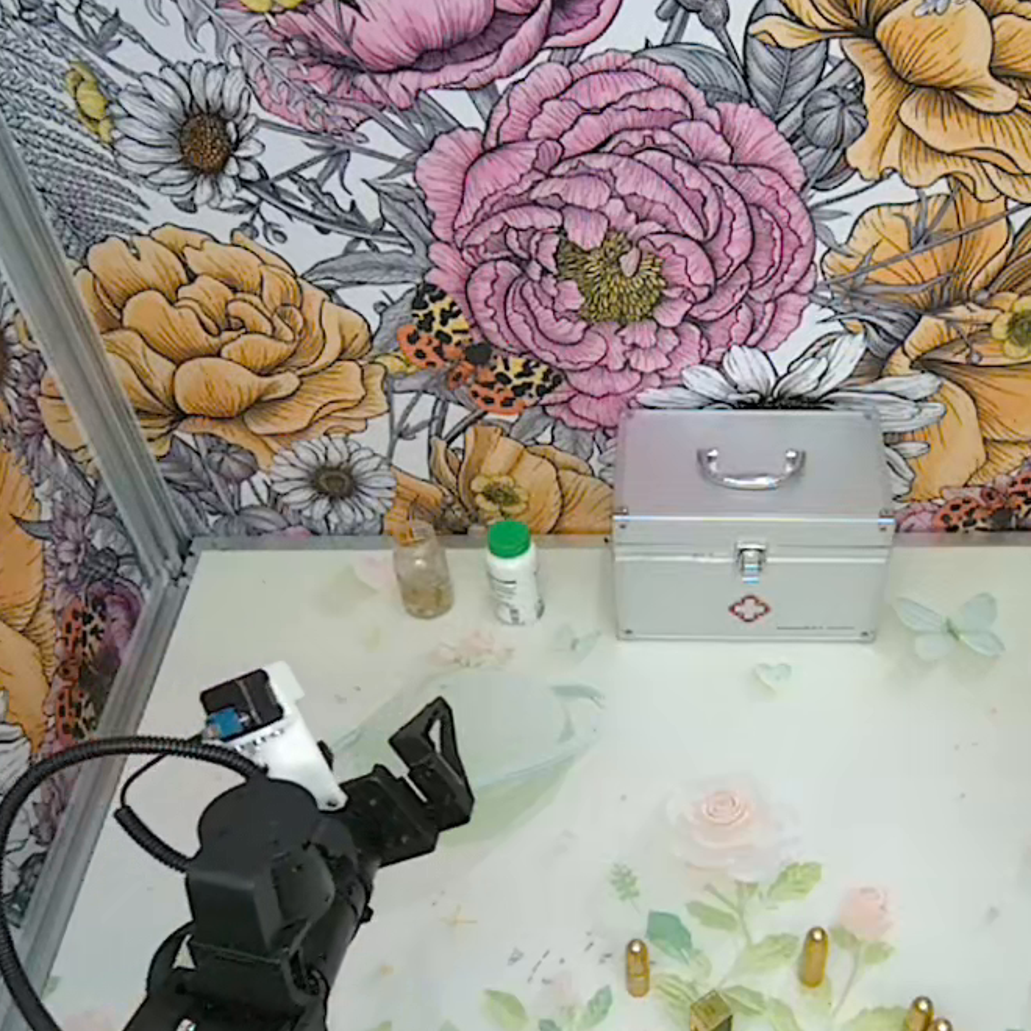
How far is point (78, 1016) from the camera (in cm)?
91.7
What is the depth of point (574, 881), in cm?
101.7
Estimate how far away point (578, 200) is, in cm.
98.9
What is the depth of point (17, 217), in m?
0.965
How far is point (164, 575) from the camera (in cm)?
126.9
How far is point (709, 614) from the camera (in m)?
1.125
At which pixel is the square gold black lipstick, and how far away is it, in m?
(708, 1020), 0.840 m
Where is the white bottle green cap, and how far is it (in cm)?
(511, 563), 111.8 cm
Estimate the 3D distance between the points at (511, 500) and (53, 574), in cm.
43.2
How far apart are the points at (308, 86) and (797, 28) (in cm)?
37.7
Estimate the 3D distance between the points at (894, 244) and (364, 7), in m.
0.457
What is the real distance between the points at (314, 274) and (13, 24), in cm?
27.1
